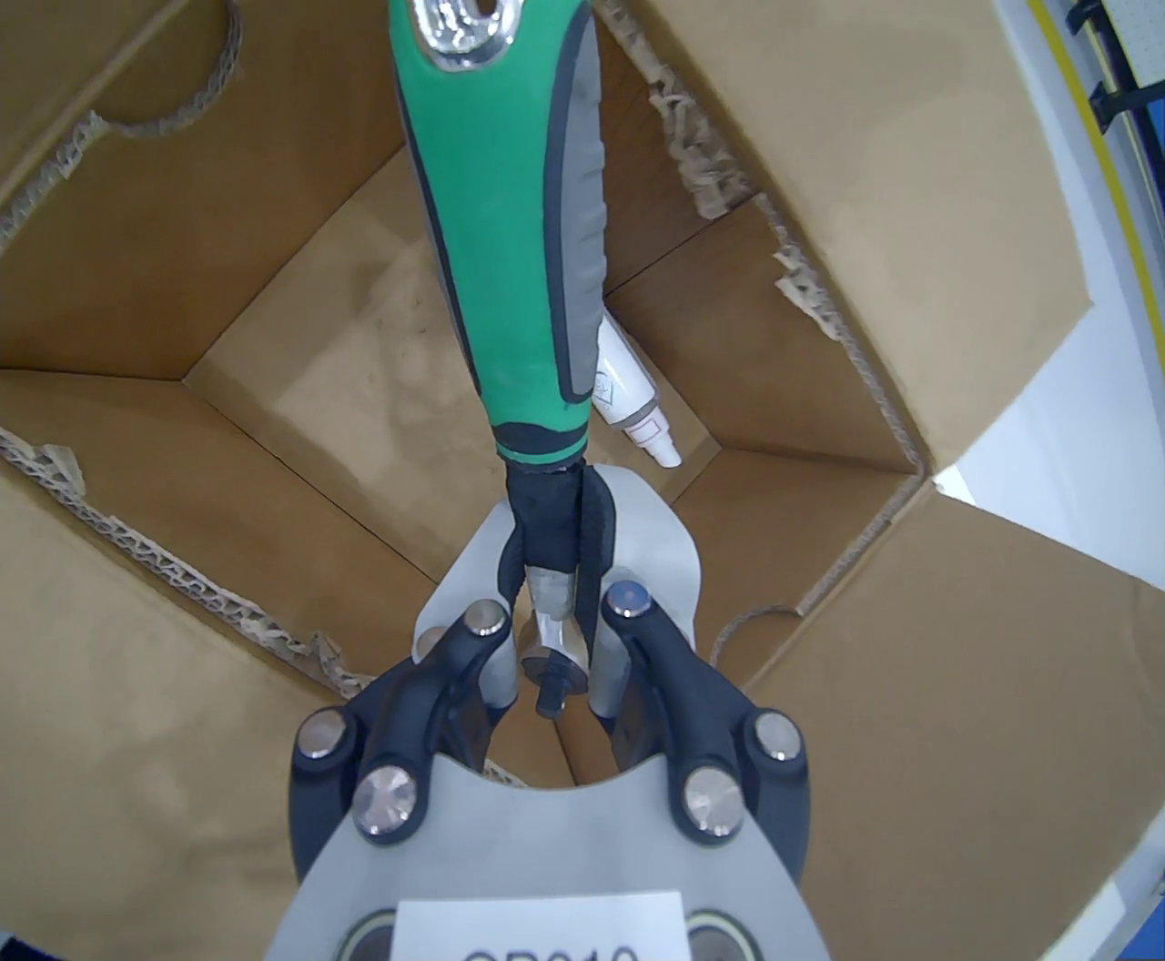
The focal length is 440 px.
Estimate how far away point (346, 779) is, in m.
0.065
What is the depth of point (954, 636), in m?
0.158
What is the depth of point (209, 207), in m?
0.163
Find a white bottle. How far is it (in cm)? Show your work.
Pixel: (624, 395)
Edges: (600, 413), (652, 380)
Apparent size = sqrt((652 - 600)^2 + (413 - 380)^2) = 62 px
Physical size: about 4.0 cm
Depth = focal length * physical size / apparent size = 440 * 4.0 / 62 = 28.4 cm
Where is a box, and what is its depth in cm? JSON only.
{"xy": [237, 389], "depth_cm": 25.6}
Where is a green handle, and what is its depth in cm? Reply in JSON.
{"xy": [503, 135], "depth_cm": 5.9}
